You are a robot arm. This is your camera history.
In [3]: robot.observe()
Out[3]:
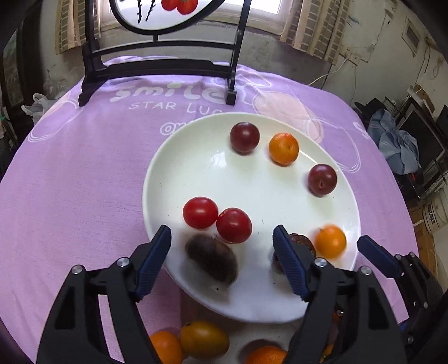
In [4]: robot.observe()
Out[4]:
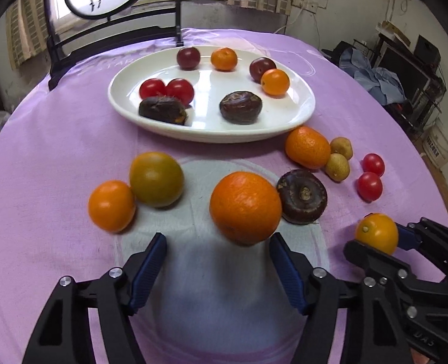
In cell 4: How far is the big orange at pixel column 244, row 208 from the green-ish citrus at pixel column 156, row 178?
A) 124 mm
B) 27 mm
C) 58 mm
C)

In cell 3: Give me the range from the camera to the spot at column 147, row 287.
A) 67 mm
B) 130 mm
A)

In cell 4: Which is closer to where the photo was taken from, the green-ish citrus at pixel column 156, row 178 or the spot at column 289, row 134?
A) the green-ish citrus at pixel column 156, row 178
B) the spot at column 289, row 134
A)

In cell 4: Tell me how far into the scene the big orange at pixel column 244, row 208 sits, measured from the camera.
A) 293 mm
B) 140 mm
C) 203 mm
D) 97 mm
D)

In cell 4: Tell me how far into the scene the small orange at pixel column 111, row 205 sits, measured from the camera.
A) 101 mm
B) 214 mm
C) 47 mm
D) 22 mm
A)

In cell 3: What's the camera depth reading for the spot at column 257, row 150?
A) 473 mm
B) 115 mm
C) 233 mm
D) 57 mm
C)

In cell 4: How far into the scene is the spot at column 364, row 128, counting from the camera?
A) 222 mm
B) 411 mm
A)

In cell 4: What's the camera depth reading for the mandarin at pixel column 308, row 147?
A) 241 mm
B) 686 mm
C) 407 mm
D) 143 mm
D)

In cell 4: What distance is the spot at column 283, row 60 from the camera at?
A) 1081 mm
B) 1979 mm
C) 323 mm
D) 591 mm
C)

